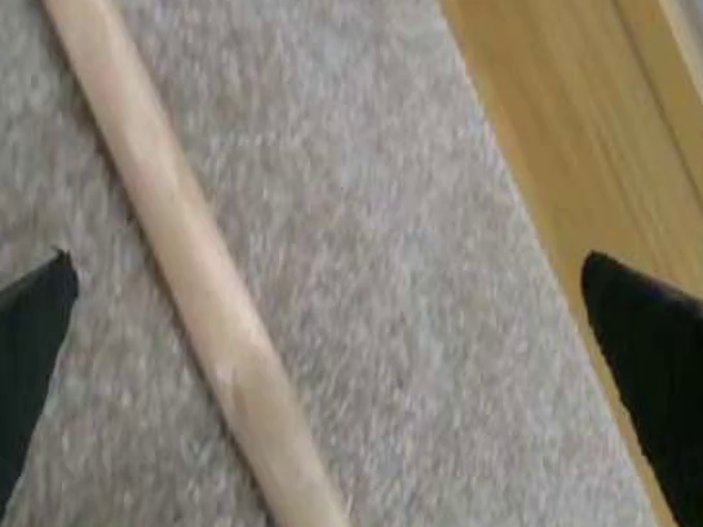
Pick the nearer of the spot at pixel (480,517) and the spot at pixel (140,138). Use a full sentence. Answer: For the spot at pixel (480,517) versus the spot at pixel (140,138), closer to the camera is the spot at pixel (140,138).
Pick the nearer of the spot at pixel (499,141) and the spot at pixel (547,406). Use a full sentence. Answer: For the spot at pixel (499,141) versus the spot at pixel (547,406), closer to the camera is the spot at pixel (547,406).
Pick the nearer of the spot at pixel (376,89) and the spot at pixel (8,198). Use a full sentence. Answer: For the spot at pixel (376,89) versus the spot at pixel (8,198), closer to the camera is the spot at pixel (8,198).
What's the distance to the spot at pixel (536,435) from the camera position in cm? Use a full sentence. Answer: The estimated depth of the spot at pixel (536,435) from the camera is 29.6 centimeters.
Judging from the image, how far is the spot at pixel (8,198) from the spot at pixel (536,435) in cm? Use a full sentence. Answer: The 3D distance between the spot at pixel (8,198) and the spot at pixel (536,435) comes to 23.7 centimeters.
